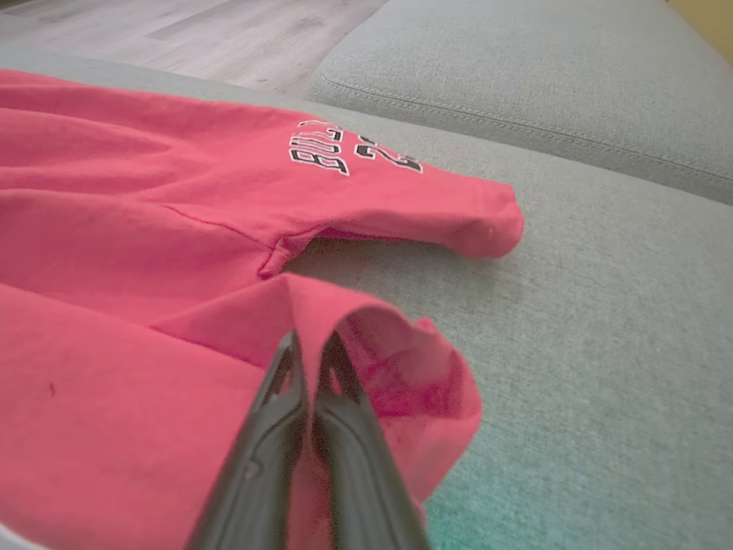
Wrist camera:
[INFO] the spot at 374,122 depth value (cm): 31.0
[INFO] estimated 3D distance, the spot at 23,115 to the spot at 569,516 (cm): 27.2
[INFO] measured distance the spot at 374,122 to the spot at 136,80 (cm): 18.6
